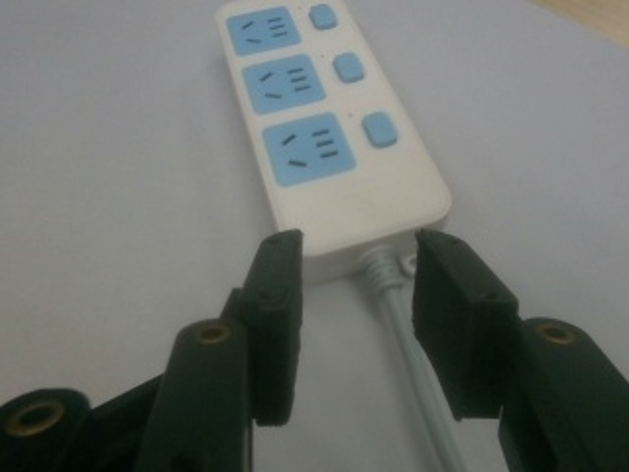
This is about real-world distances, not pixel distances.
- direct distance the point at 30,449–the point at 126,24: 29 cm.
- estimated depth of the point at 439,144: 22 cm.
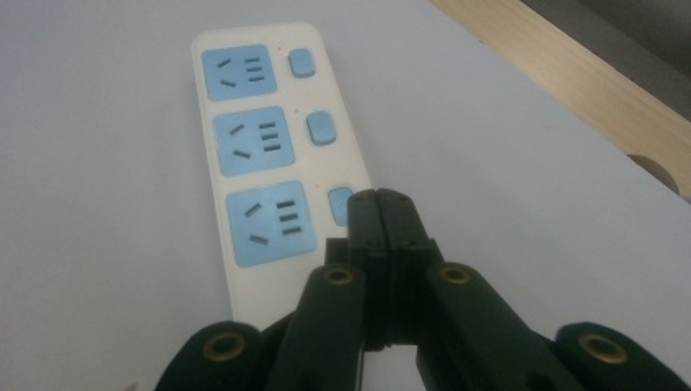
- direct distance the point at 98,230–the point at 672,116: 41 cm.
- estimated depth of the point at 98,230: 17 cm.
